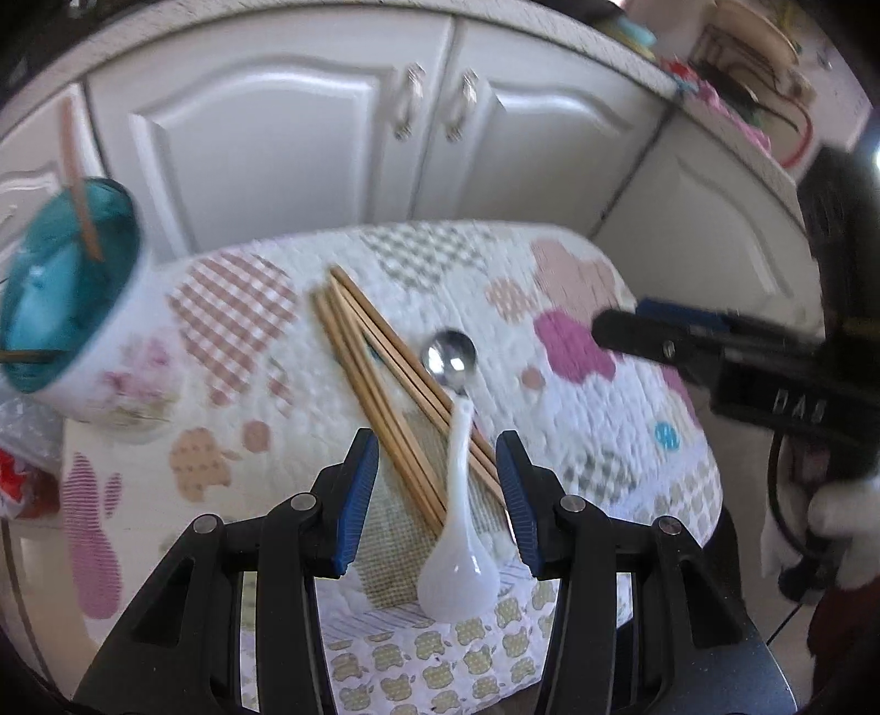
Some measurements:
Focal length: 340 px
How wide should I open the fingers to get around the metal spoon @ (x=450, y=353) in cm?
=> ~4.0 cm
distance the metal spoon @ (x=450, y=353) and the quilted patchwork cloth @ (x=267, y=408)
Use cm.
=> ~13.2 cm
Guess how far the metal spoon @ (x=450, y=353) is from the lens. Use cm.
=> ~23.9 cm
